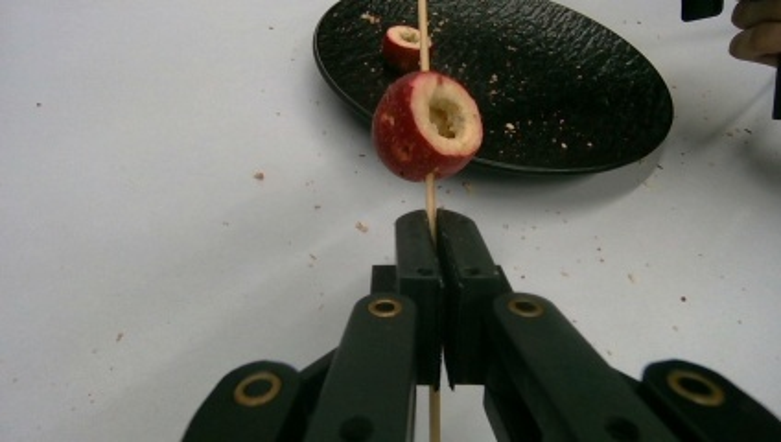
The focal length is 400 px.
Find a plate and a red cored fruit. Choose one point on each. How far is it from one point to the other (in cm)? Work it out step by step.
Plate: at (570, 93), depth: about 24.1 cm
Red cored fruit: at (426, 124), depth: about 8.6 cm
Difference across the image: about 11.6 cm
Depth difference = 24.1 - 8.6 = 15.5 cm
Distance = sqrt(difference across the image^2 + depth difference^2) = sqrt(11.6^2 + 15.5^2) = 19.4 cm
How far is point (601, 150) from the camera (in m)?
0.19
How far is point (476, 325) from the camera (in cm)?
7.6
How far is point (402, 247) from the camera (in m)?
0.09
